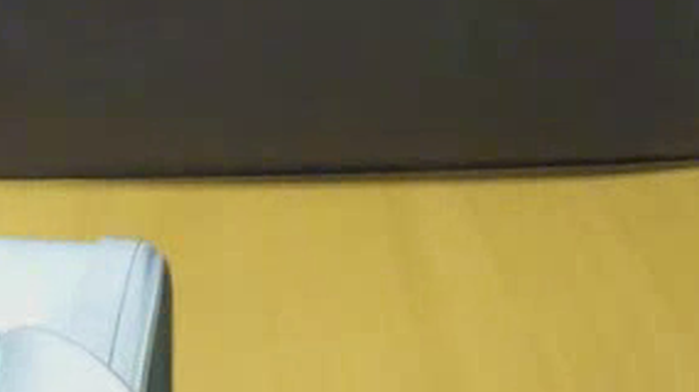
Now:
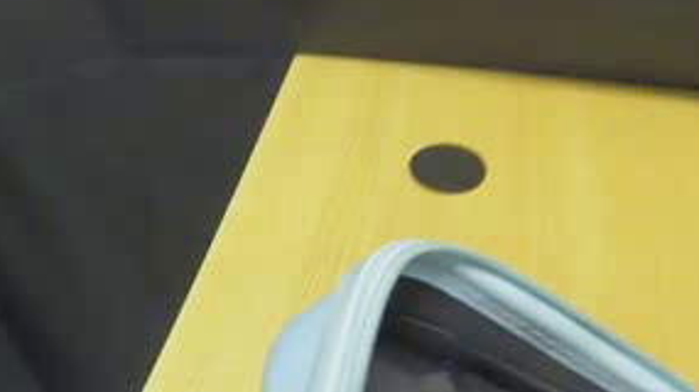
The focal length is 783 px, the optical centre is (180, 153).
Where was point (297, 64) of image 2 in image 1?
out of view
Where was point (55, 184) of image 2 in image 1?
out of view
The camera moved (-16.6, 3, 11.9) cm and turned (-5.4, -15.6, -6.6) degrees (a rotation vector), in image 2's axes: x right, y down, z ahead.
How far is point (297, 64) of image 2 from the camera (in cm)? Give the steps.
Match in image 1: out of view, so can't triangulate
Depth by eye ≈ 64.2 cm
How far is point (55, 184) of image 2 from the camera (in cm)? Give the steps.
Match in image 1: out of view, so can't triangulate
Depth by eye ≈ 74.9 cm
